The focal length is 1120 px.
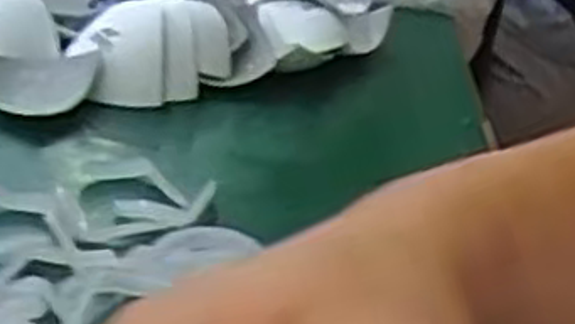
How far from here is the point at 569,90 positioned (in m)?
1.124

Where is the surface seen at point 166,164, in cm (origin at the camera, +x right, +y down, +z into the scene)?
(-5.2, 0.1, 48.1)

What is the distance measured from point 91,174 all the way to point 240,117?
9.0cm

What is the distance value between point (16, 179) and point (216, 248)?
0.095 m

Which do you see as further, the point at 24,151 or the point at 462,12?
the point at 462,12

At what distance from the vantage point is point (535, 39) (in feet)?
3.476

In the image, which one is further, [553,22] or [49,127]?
[553,22]

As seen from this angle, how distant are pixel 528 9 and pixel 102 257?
70.2 centimetres

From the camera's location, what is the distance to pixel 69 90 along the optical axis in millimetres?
520

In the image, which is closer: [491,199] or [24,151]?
[491,199]

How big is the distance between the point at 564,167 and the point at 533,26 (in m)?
0.740

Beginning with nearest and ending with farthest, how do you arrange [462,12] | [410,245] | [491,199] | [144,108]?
[410,245], [491,199], [144,108], [462,12]

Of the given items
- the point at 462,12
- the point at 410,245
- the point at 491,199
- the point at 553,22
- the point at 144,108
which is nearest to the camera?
the point at 410,245

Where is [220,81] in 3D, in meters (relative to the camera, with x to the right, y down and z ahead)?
(-0.033, -0.039, 0.550)

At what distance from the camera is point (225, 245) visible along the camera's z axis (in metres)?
0.422

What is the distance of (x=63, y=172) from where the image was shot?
468mm

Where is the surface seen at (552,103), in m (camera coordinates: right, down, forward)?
(0.267, -0.059, 1.126)

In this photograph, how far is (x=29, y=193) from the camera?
1.449 feet

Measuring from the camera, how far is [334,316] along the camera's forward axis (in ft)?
0.770

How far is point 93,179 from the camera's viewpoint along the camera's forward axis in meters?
0.469

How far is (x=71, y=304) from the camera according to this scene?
0.380m

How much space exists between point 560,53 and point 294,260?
87.8 centimetres

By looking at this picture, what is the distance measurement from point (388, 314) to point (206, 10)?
0.345 meters
